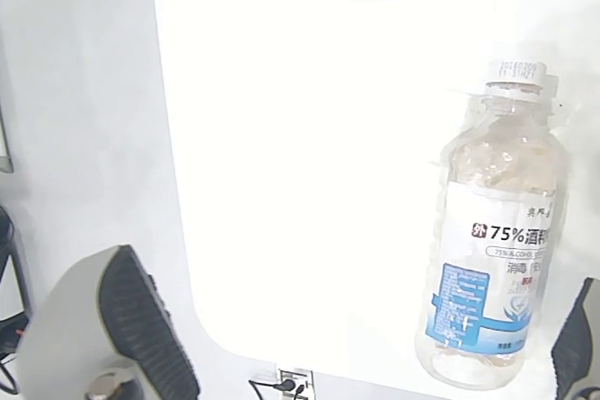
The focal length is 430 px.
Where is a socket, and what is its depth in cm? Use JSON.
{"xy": [304, 396], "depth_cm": 114.4}
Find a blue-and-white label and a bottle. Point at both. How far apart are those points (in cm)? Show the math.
Blue-and-white label: pixel (496, 235), depth ≈ 21.9 cm
Bottle: pixel (504, 169), depth ≈ 21.2 cm
Gap in the image plane ≈ 3.3 cm
Depth gap = 21.9 - 21.2 = 0.7 cm
Distance = √(gap in the image plane² + depth gap²) = √(3.3² + 0.7²) = 3.4 cm
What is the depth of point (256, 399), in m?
1.218
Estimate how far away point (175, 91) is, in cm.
34.9
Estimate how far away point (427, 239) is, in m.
0.297
